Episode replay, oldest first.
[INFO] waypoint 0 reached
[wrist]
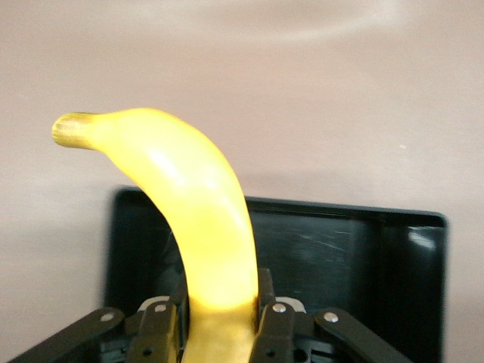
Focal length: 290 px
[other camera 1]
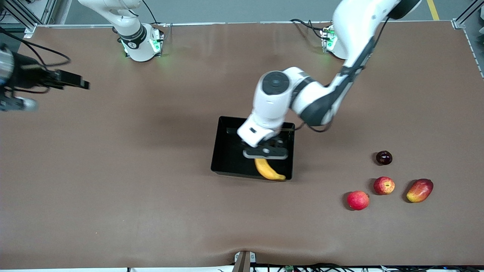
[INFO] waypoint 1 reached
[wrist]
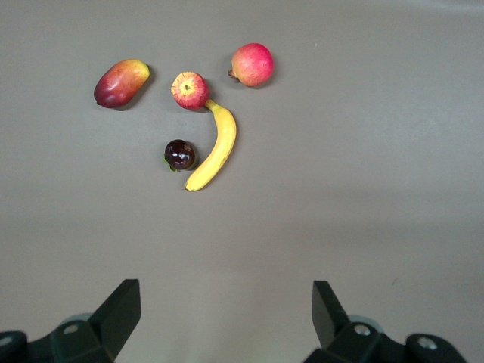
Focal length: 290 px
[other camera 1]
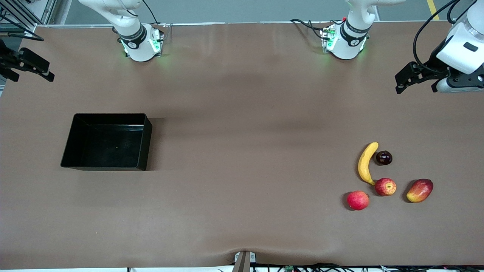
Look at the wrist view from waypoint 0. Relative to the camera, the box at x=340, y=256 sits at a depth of 14 inches.
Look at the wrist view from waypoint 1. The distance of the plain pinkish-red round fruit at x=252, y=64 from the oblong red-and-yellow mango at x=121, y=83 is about 10 inches.
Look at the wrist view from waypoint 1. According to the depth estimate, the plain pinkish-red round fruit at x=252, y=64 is 21 inches from the camera.
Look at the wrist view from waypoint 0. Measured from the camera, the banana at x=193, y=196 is 5 inches away.
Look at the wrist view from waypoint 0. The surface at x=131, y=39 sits 15 inches from the camera.
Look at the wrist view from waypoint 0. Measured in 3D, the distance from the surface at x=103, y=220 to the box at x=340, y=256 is 12 inches.
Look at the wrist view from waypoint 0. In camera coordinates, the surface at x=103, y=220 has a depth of 14 inches.
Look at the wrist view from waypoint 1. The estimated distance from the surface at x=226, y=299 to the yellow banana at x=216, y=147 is 13 inches.
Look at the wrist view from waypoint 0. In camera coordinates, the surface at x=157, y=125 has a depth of 5 inches.
